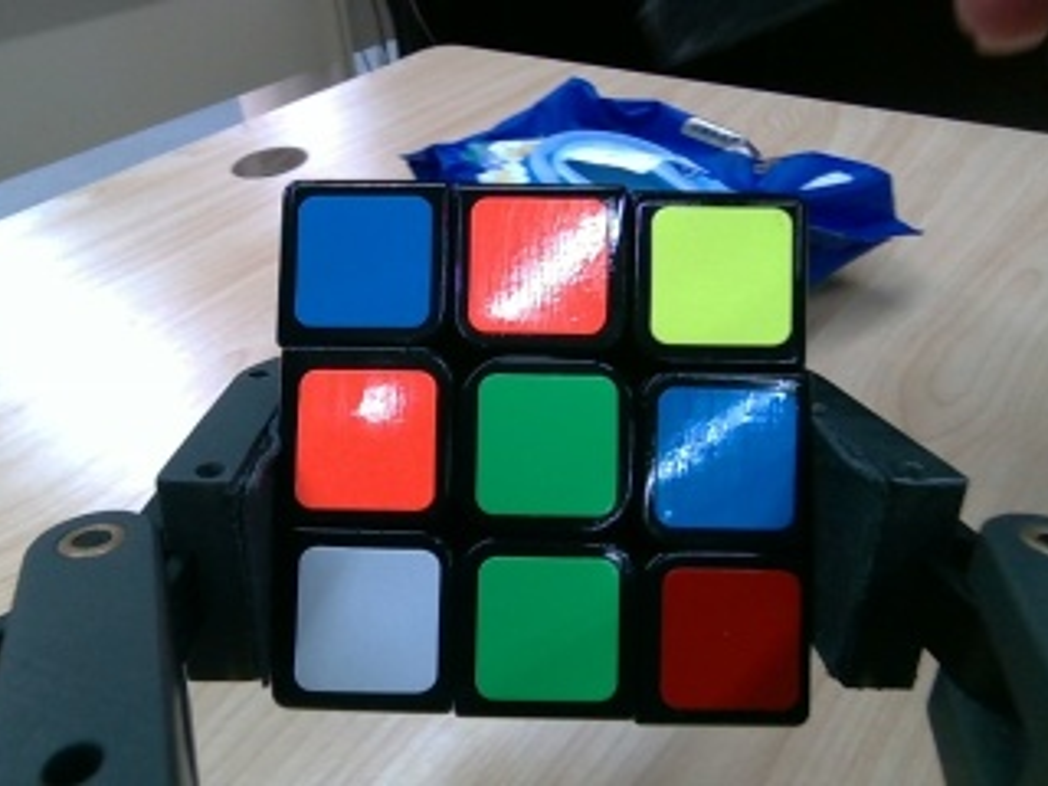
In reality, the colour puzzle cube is 6.0 centimetres wide.
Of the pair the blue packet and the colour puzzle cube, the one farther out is the blue packet.
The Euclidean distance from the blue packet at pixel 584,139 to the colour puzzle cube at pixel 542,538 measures 29.0 centimetres.
